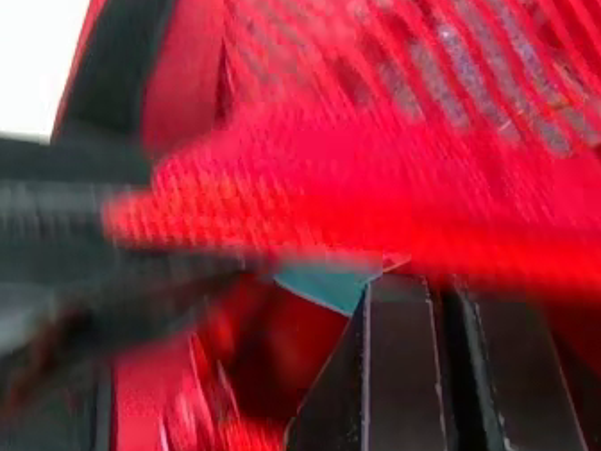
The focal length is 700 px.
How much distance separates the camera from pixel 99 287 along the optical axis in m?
0.07

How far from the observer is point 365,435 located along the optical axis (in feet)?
0.20

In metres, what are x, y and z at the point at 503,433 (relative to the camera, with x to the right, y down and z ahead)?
(0.018, 0.018, 0.060)

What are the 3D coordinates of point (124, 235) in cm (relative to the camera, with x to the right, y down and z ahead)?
(-1.7, 0.1, 6.8)

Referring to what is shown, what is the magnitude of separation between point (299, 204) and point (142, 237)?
0.051 feet

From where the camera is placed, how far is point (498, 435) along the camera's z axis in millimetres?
61

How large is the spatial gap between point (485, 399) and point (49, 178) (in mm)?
47

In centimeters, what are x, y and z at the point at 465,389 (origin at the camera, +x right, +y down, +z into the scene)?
(1.6, 1.6, 6.7)

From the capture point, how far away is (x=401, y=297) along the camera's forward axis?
70mm

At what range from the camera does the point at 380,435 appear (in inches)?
2.37

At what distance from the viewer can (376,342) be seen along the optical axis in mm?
67

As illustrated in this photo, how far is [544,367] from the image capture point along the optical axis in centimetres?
6.5

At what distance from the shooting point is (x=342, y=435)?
6.3 cm

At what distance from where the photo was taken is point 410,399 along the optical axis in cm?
6.3
